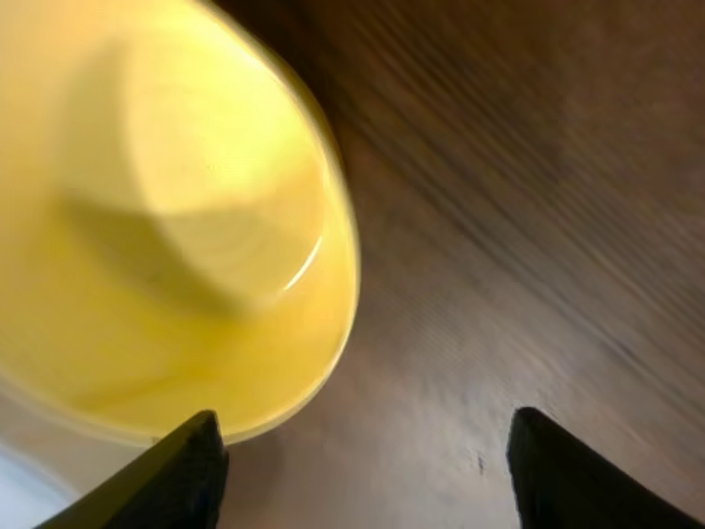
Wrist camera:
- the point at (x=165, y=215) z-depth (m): 0.155
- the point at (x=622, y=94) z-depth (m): 0.116
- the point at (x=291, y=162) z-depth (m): 0.138
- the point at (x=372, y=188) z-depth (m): 0.140
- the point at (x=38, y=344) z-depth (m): 0.143
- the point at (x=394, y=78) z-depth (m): 0.125
